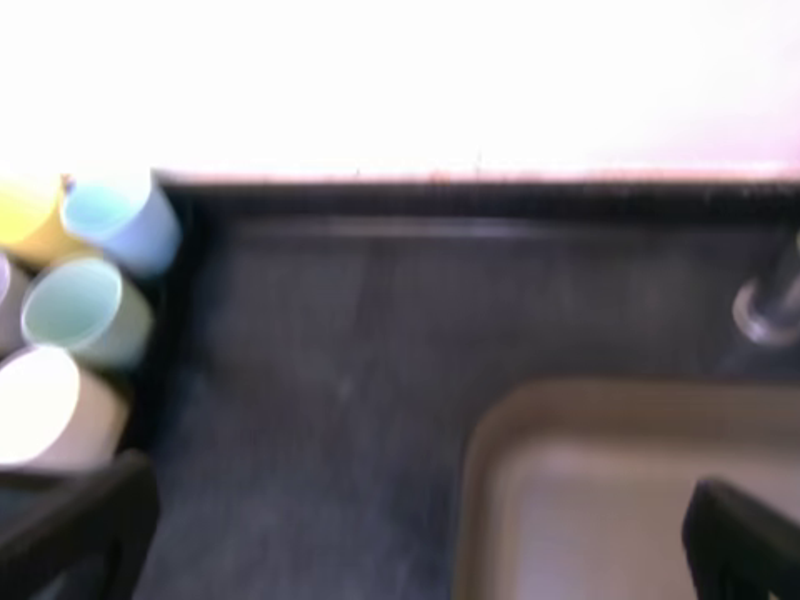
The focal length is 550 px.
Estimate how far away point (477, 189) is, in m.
0.44
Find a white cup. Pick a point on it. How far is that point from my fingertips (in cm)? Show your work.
Where the fingertips would meet: at (422, 499), depth ≈ 9.7 cm
White cup: at (47, 417), depth ≈ 35.2 cm
Forward = object depth - fingertip depth = 35.2 - 9.7 = 25.5 cm
Right of the fingertips ≈ -24.3 cm
Down from the fingertips ≈ 3.8 cm
Total distance = sqrt(forward^2 + right^2 + down^2) = sqrt(25.5^2 + (-24.3)^2 + 3.8^2) = 35.4 cm
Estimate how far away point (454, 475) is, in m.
0.38
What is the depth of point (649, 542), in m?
0.35
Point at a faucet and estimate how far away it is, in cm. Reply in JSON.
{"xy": [777, 299], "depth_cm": 36.5}
